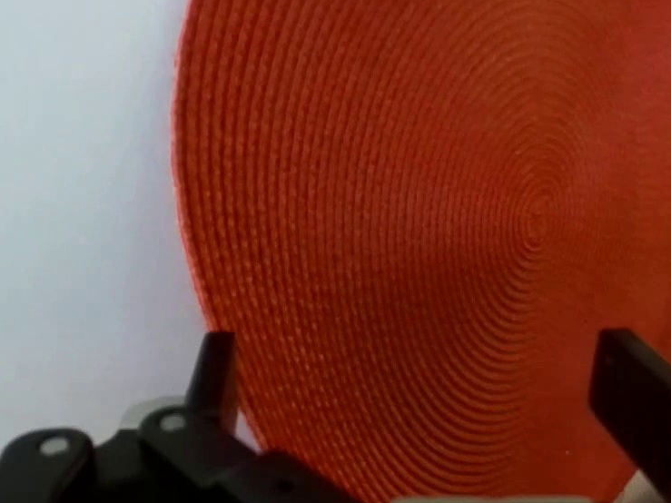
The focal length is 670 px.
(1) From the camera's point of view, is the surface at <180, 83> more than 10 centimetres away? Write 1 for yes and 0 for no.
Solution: 1
